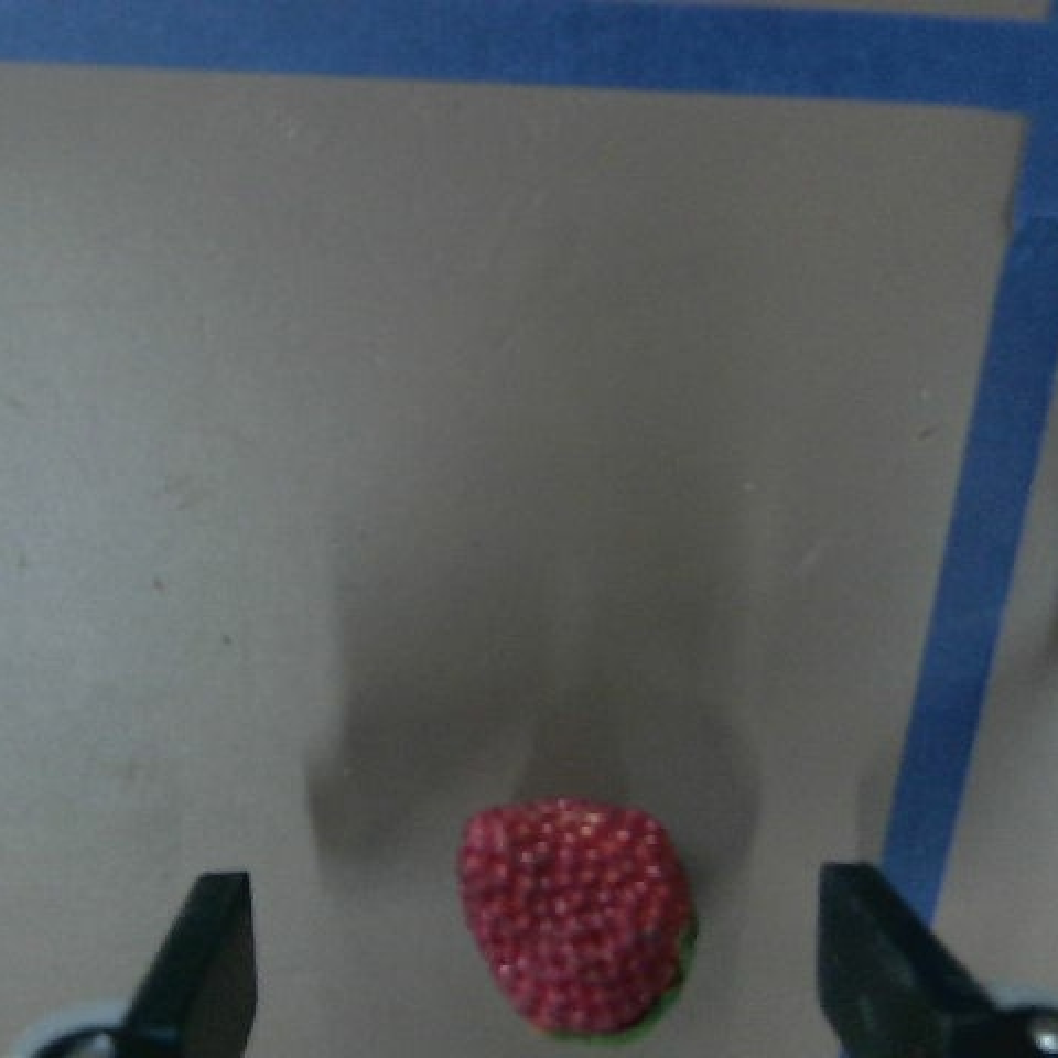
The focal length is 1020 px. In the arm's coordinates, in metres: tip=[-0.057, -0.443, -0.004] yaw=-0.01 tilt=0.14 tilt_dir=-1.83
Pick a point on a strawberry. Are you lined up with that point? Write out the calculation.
Strawberry: pixel (574, 887)
Where the gripper would land: (530, 900)
Gap right in the picture: about 0.006 m
Gap up in the picture: about 0.015 m
Picture right, in the arm's axes = (cos(yaw), sin(yaw)) = (cos(-0.01), sin(-0.01)) = (1.000, -0.010)
Picture up, in the arm's axes = (-sin(yaw), cos(yaw)) = (0.010, 1.000)
Move = gap right * picture right + gap up * picture up = 0.006 * (1.000, -0.010) + 0.015 * (0.010, 1.000) = (0.006, 0.015) m
Goal = tip + move = (-0.057, -0.443) + (0.006, 0.015) = (-0.051, -0.428) m
Length of the move = sqrt(0.006^2 + 0.015^2) = 0.016 m
Lined up (within 0.02 m)? 0.016 < 0.02, so yes
